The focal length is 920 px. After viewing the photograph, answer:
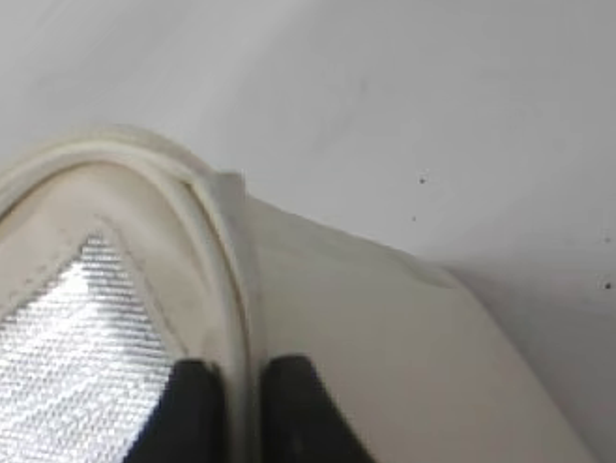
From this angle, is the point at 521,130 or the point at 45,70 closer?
the point at 521,130

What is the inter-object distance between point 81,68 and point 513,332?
20.9cm

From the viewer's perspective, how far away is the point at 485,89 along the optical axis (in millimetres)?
281

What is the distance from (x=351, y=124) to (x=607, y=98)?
0.260ft

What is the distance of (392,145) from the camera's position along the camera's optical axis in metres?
0.293

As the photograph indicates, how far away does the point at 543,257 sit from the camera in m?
0.263

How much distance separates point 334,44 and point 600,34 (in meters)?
0.086

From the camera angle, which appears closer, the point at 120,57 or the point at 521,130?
the point at 521,130

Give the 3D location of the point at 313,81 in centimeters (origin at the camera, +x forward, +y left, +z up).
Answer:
(31.2, -0.2, 5.1)

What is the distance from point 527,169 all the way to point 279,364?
6.84 inches

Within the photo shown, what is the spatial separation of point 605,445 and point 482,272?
0.057 metres

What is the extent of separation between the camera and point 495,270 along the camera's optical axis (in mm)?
268

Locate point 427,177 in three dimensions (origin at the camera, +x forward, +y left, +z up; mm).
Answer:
(284, -37, 17)

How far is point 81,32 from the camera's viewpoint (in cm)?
37.5

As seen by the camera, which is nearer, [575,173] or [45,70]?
[575,173]

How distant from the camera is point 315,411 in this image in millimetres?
100

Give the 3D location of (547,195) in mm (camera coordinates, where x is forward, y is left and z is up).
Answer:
(266, -68, 10)

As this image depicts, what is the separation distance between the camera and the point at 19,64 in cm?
39.2

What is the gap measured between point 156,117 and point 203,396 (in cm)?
25.6

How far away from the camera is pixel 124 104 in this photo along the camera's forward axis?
0.356m

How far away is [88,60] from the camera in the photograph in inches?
14.56
